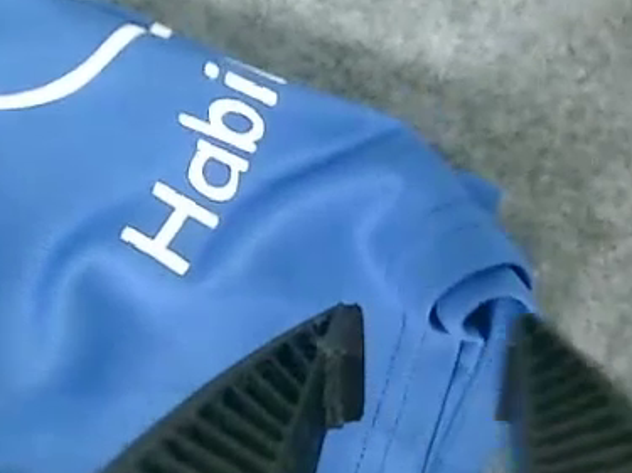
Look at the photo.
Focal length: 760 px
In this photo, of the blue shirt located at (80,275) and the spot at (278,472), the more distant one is the blue shirt located at (80,275).
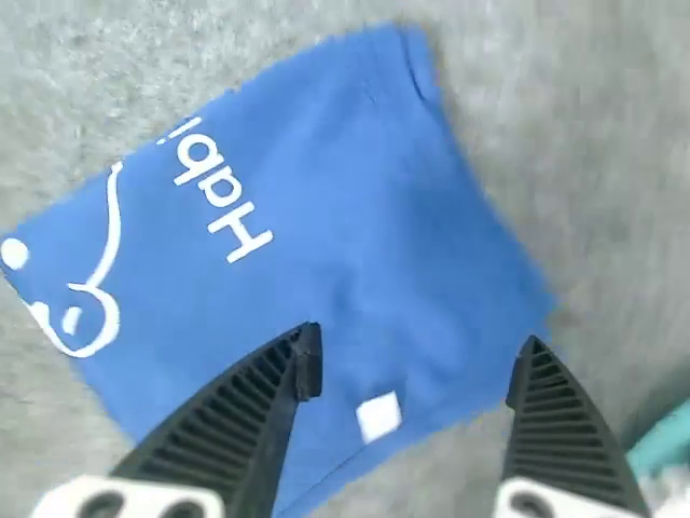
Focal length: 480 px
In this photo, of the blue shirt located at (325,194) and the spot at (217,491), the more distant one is the blue shirt located at (325,194).
